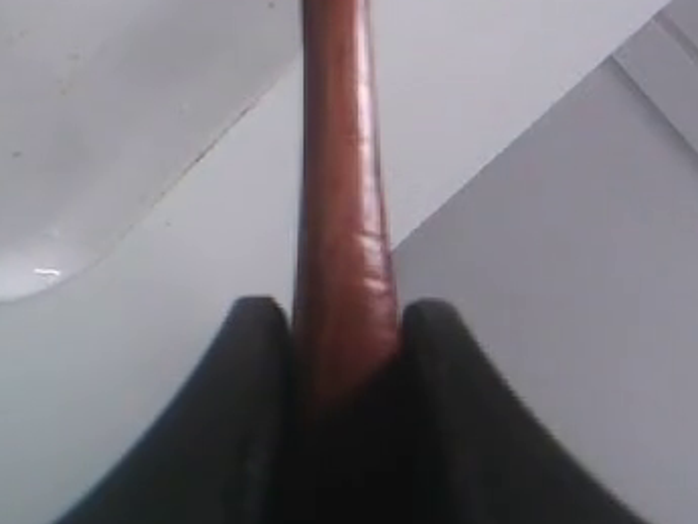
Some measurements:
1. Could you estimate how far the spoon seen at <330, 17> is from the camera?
Close to 10.7cm.
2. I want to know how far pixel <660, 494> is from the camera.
105.8cm.
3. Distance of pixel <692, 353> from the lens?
Roughly 103.0cm from the viewpoint.
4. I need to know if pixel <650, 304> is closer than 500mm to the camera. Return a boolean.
false
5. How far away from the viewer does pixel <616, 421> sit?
It's roughly 107.0cm from the lens.
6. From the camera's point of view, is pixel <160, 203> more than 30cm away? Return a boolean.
true
